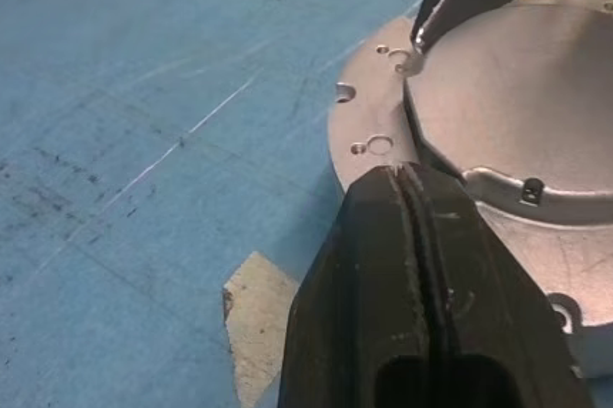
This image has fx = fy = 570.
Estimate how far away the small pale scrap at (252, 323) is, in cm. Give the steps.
True size ≈ 3.2 cm
Opposite edges: (238, 394), (266, 259)
Apparent size = √((266 − 238)² + (394 − 259)²) = 138 px
Depth = focal length × true size ÷ apparent size = 570 × 3.2 ÷ 138 = 13.2 cm
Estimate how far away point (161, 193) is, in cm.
16.1
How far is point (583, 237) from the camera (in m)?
0.097
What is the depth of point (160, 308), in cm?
13.6
